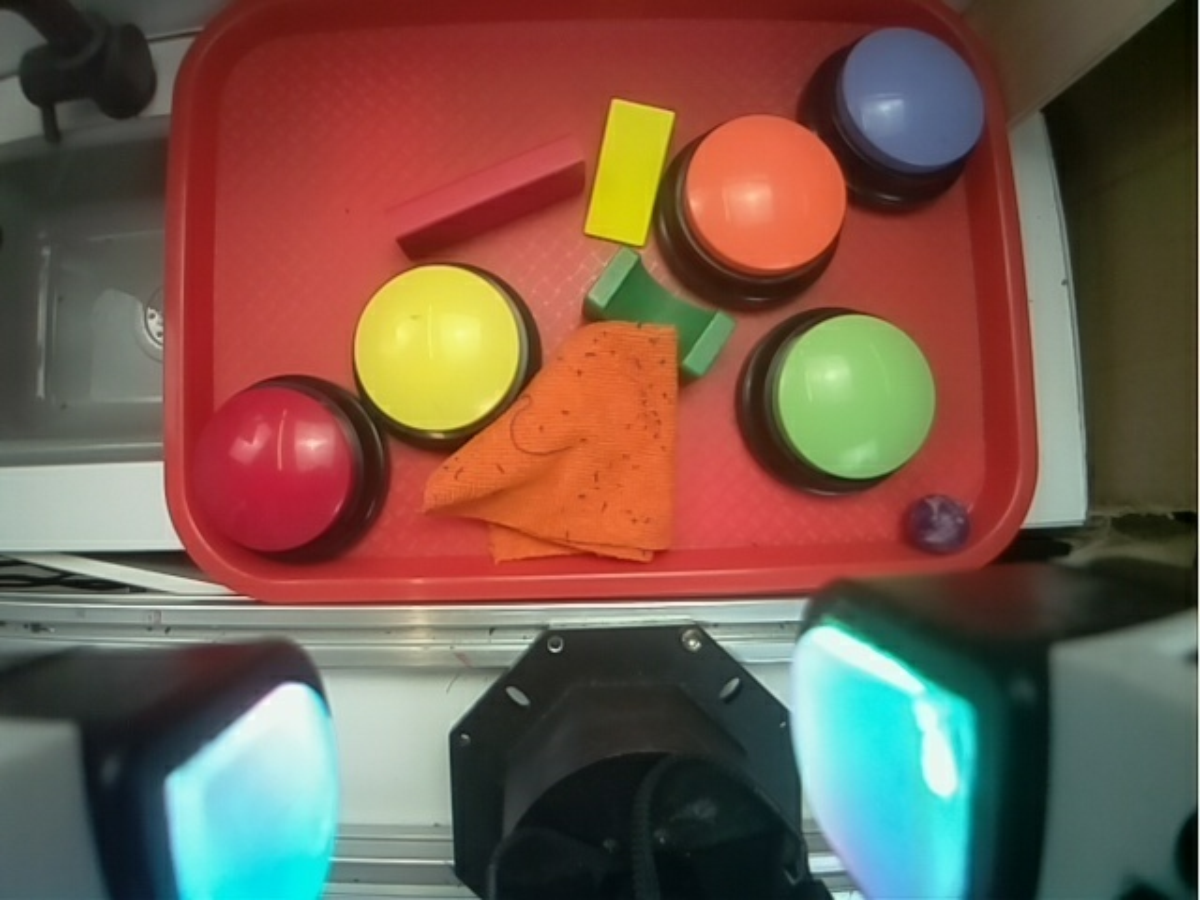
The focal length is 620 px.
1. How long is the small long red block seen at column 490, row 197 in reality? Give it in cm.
8.8 centimetres
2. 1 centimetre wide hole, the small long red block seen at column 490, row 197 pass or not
No
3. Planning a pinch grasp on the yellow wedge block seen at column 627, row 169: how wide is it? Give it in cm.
2.9 centimetres
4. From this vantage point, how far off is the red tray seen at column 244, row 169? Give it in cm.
29.0 centimetres
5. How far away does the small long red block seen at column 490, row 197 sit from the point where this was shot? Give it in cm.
26.5 centimetres
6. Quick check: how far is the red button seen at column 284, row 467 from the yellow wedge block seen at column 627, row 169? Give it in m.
0.201 metres
